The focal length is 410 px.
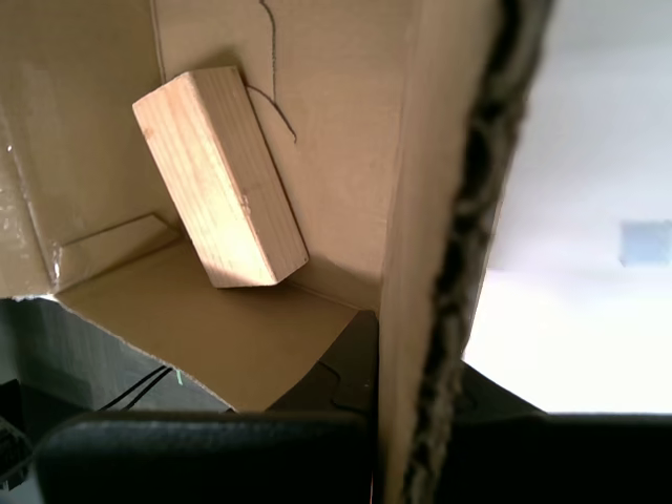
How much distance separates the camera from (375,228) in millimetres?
236

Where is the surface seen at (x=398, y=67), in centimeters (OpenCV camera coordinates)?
(2.5, -8.7, 19.7)

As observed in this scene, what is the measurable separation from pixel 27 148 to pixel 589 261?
297 mm

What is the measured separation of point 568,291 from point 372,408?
174 mm

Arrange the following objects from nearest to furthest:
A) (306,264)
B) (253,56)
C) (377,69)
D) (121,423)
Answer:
(121,423) < (377,69) < (253,56) < (306,264)

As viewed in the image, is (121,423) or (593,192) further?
(593,192)

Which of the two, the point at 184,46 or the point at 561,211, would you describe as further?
the point at 184,46

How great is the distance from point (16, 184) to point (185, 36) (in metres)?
0.132

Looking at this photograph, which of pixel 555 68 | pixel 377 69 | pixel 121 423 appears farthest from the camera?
pixel 377 69

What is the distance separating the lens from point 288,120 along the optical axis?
0.239m

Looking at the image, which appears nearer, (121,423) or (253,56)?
(121,423)

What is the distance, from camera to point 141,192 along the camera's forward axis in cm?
28.8

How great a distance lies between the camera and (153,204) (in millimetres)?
299

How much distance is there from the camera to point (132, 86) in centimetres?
26.4

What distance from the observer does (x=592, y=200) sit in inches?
7.11

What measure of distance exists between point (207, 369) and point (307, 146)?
0.444 ft

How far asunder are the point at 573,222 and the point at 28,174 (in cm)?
28.6

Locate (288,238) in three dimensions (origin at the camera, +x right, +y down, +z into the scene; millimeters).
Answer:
(-36, -7, 255)

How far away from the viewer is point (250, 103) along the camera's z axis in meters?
0.247

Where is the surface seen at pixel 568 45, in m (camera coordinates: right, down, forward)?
(0.090, -0.082, 0.166)

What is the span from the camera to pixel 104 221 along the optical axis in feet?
0.886

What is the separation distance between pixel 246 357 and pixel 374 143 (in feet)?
0.442

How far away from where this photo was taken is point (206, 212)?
249 millimetres
